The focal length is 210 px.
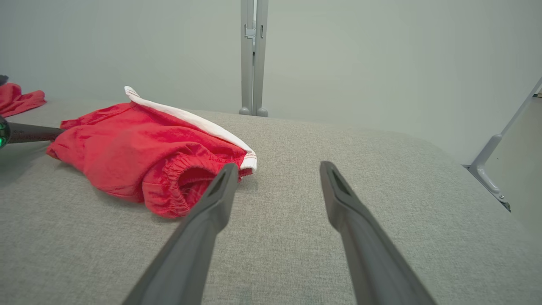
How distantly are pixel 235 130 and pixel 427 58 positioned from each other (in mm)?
593

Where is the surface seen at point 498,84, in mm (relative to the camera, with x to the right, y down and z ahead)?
(686, -200, 588)

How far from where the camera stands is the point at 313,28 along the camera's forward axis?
0.565m

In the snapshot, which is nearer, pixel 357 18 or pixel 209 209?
pixel 209 209

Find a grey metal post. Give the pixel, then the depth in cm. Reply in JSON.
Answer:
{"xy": [258, 67], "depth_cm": 63.1}

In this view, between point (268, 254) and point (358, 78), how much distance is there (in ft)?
1.952

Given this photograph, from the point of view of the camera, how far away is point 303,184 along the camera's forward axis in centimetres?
26.1

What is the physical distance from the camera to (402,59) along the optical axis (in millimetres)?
580

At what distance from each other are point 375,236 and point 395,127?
28.88 inches

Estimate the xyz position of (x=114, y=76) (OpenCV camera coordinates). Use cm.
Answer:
(-51.4, -24.7, 67.4)

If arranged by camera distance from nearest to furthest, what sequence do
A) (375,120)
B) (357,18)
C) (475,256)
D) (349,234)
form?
1. (349,234)
2. (475,256)
3. (357,18)
4. (375,120)

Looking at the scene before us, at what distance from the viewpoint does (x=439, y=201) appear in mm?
266

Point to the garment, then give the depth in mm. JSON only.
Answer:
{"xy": [147, 152], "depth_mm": 184}

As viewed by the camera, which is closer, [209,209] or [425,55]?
[209,209]

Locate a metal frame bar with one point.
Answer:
(488, 150)

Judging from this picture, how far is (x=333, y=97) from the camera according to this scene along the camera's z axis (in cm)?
65.2

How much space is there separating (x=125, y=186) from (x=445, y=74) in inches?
31.56

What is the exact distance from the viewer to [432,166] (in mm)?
335

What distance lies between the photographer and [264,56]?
0.615 metres

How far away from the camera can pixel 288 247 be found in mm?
193
